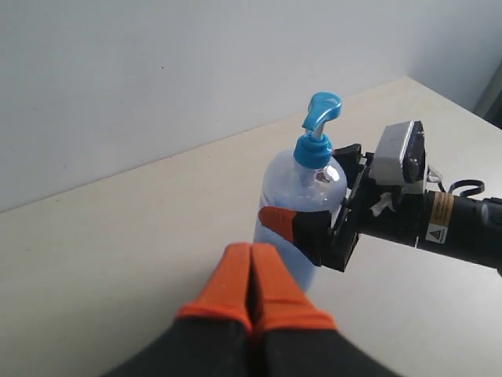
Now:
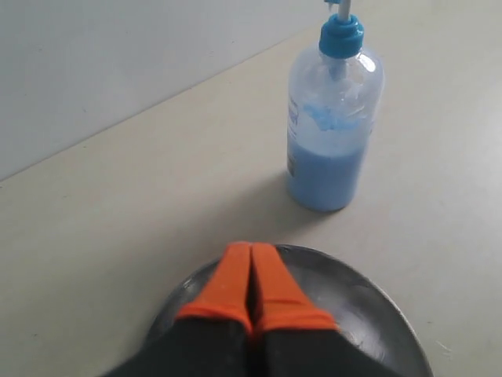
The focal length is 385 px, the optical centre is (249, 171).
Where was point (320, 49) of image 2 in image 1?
[294, 158]
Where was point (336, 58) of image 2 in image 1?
[306, 167]
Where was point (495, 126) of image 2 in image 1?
hidden
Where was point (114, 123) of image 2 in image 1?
[93, 181]
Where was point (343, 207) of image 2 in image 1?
hidden
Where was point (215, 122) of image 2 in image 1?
[190, 193]
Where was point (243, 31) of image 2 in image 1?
[228, 113]
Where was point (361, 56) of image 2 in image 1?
[329, 168]
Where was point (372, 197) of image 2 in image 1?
[327, 286]
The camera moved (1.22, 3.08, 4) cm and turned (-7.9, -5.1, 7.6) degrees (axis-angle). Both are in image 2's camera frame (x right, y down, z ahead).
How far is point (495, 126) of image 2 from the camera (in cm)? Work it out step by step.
Same point in image 1: hidden, so can't triangulate
Depth: about 52.8 cm
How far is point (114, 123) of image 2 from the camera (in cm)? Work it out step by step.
Same point in image 1: (93, 181)
Lens distortion: small
Without the rotation = (93, 181) rotated by (7.9, 5.1, -7.6) degrees = (130, 146)
Parallax in y = 146 - 123 = 23 px
Pixels from centre = 146 - 171 = -25 px
Depth = (focal length * move down - pixels from centre * move ahead) / parallax = (385 * 3.08 - (-25) * 4) / 23 = (1185.8 - (-100)) / 23 = 1285.8 / 23 = 55.9 cm
